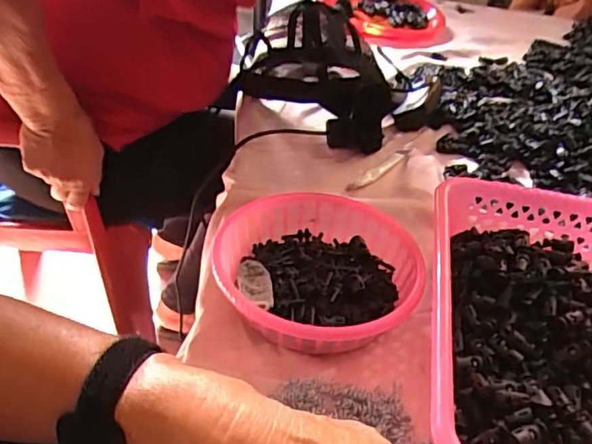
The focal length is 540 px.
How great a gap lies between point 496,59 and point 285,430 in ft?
2.909

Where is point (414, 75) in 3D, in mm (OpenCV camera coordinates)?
(184, -222, 843)

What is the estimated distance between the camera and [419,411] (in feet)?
1.248

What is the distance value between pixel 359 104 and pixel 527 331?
409 millimetres

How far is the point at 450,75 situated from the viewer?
856 mm

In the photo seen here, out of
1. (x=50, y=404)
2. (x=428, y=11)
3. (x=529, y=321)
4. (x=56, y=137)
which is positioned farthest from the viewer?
(x=428, y=11)

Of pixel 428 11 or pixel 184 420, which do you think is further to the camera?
pixel 428 11

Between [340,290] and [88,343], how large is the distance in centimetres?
22.8

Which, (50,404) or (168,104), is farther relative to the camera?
(168,104)

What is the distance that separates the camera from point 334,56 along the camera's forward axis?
801 millimetres

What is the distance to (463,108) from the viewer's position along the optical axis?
76.8 centimetres

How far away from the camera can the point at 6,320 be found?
0.283m

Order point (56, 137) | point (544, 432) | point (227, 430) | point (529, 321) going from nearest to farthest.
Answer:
point (227, 430) → point (544, 432) → point (529, 321) → point (56, 137)

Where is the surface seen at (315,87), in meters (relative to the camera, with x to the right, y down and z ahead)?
(0.027, -0.174, 0.725)

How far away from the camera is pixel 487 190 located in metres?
0.496

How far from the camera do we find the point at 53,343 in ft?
0.893

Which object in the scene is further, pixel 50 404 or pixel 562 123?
pixel 562 123

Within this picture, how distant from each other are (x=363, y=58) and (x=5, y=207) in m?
0.554

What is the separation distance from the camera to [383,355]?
0.421 metres

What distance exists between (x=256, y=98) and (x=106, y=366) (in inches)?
21.74

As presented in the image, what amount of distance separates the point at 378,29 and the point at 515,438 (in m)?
0.797

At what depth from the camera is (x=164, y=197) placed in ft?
3.163

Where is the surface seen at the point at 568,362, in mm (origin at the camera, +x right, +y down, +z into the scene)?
(206, 106, 389)
